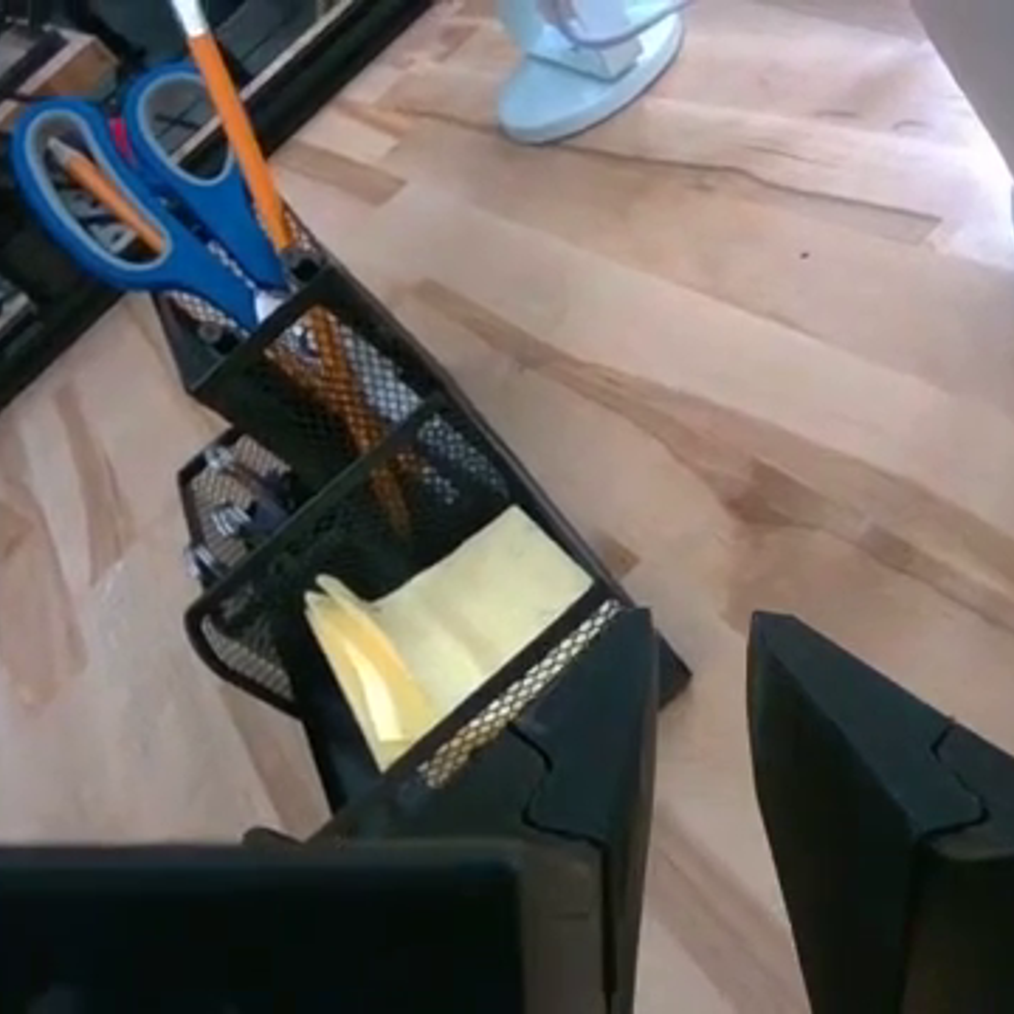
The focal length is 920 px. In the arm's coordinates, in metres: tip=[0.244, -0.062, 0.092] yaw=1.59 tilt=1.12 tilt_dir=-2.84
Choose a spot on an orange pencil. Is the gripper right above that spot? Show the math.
Orange pencil: pixel (238, 128)
Where the gripper would land: (955, 894)
Gap right in the image ~ -0.138 m
Gap up in the image ~ 0.214 m
Image right, in the arm's axes = (cos(yaw), sin(yaw)) = (cos(1.59), sin(1.59)) = (-0.019, 1.000)
Image up, in the arm's axes = (-sin(yaw), cos(yaw)) = (-1.000, -0.019)
Move = gap right * image right + gap up * image up = -0.138 * (-0.019, 1.000) + 0.214 * (-1.000, -0.019) = (-0.211, -0.142) m
Goal = tip + move = (0.244, -0.062) + (-0.211, -0.142) = (0.033, -0.204) m
Length of the move = sqrt((-0.211)**2 + (-0.142)**2) = 0.254 m
Lined up (within 0.02 m)? 0.254 >= 0.02, so no
